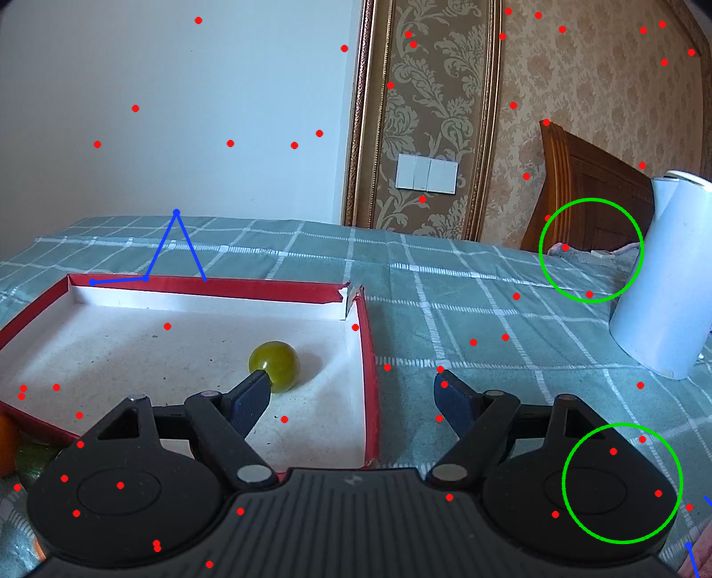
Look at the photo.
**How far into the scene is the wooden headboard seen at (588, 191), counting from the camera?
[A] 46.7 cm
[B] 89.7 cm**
[B]

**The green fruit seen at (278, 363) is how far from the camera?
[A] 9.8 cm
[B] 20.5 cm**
[B]

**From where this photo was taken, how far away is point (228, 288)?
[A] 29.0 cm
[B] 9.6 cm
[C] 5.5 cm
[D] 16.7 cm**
[A]

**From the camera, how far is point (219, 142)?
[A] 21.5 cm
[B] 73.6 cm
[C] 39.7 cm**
[B]

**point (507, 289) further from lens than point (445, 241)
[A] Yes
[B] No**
[B]

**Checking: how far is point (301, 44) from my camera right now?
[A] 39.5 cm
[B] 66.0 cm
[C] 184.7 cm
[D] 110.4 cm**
[B]

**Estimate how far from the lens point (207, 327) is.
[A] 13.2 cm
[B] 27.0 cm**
[B]

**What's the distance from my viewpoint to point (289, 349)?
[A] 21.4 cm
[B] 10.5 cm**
[A]

